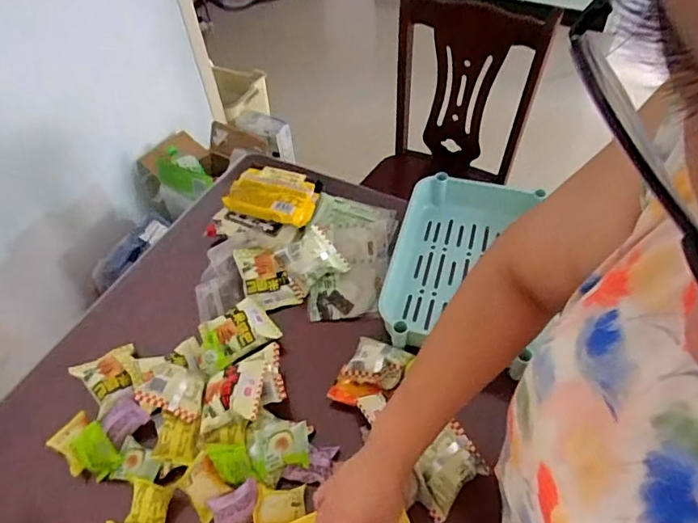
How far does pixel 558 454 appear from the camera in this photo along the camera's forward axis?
329mm

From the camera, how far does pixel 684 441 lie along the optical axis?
10.09 inches

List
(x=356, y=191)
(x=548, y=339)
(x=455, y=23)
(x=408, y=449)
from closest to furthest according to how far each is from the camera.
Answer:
(x=548, y=339) → (x=408, y=449) → (x=356, y=191) → (x=455, y=23)

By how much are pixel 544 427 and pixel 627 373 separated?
80mm

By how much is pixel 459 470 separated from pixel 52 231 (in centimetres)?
116.9

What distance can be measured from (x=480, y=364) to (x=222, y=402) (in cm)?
36.6

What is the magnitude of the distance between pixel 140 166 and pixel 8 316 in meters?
0.526

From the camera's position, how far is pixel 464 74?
1.276 metres

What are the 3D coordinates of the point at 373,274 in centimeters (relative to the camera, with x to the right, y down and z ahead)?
(4.1, 2.2, 87.6)

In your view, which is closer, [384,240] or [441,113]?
[384,240]

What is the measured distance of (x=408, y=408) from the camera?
50.2 cm

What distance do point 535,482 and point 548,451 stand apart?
0.043 m

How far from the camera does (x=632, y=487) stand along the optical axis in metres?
0.279

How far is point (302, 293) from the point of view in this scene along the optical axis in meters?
0.868

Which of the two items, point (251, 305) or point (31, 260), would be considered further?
point (31, 260)

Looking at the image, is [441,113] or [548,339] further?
[441,113]

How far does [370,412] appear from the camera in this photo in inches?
28.17

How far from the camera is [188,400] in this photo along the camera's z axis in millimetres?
700

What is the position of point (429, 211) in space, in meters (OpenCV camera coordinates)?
(0.150, -0.093, 0.956)

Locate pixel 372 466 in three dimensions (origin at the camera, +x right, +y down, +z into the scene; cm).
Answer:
(2.2, 19.6, 49.2)

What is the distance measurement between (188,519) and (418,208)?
2.017 ft

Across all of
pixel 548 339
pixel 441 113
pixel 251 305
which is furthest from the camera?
pixel 441 113

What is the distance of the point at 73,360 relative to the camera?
2.745ft
